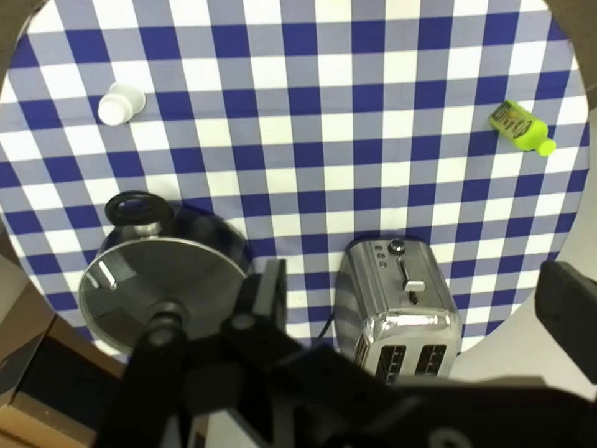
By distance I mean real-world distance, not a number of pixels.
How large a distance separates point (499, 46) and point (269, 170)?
35.7 centimetres

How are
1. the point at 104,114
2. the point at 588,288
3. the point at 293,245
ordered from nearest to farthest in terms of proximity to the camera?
the point at 588,288, the point at 104,114, the point at 293,245

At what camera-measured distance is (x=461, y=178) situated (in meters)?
0.696

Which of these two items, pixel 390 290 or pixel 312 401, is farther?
pixel 390 290

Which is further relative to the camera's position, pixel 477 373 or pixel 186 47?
pixel 477 373

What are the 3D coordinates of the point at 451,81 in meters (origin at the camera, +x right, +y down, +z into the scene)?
(0.209, -0.194, 0.613)

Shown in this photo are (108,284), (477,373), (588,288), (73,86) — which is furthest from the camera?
(477,373)

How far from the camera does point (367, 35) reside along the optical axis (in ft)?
1.902

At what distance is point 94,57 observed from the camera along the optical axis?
1.935ft

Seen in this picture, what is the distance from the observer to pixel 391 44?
1.922ft

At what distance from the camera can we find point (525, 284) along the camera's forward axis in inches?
32.42

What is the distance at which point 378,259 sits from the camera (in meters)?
0.695

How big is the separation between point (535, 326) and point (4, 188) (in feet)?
3.418

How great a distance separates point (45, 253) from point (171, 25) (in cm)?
42.5

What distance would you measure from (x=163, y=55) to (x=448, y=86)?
379 millimetres

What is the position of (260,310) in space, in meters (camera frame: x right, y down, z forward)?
(-0.010, 0.023, 0.123)

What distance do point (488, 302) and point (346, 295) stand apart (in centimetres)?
29.5

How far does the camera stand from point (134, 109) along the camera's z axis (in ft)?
1.942

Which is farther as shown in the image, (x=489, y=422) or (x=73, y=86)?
(x=73, y=86)

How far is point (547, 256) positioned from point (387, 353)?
0.371 metres

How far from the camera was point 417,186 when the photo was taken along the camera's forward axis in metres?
0.703

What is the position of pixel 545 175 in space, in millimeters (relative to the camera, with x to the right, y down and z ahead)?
(388, -76, 697)

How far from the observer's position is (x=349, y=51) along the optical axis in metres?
0.590
